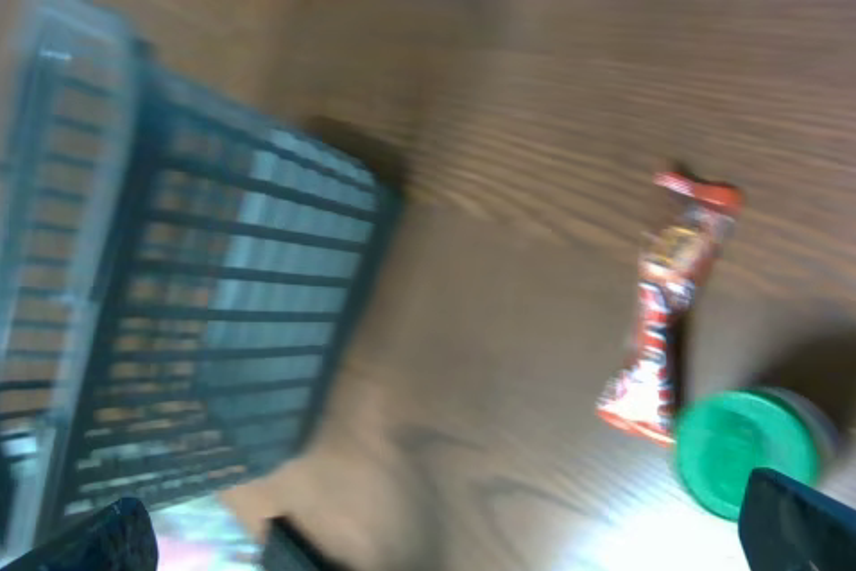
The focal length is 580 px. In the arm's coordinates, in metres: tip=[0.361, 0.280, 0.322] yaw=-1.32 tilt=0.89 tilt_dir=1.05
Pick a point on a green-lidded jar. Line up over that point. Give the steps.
Green-lidded jar: pixel (749, 428)
Going straight down, the gripper lands at: (772, 452)
Error right in the picture ≈ -0.010 m
Error up in the picture ≈ 0.011 m
Picture right, in the arm's axes = (cos(yaw), sin(yaw)) = (cos(-1.32), sin(-1.32)) = (0.248, -0.969)
Picture up, in the arm's axes = (-sin(yaw), cos(yaw)) = (0.969, 0.248)
Move = error right · picture right + error up · picture up = -0.010 · (0.248, -0.969) + 0.011 · (0.969, 0.248) = (0.008, 0.012) m
Goal = tip + move = (0.361, 0.280) + (0.008, 0.012) = (0.369, 0.292) m
Distance to move = √(0.008² + 0.012²) = 0.014 m
Lined up already (within 0.02 m)? 0.014 < 0.02, so yes
